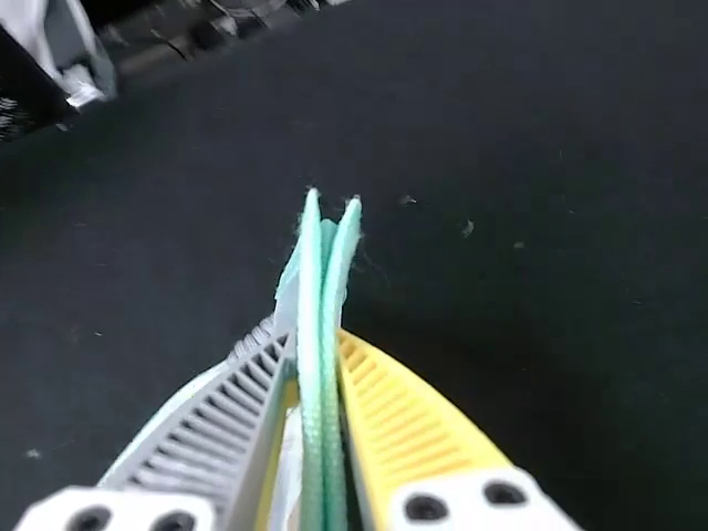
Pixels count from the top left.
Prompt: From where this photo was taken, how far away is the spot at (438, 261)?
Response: 260 millimetres

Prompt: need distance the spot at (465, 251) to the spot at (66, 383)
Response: 216 millimetres

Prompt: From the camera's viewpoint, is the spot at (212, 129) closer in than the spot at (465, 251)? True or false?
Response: false

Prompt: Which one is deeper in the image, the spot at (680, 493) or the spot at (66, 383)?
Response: the spot at (66, 383)

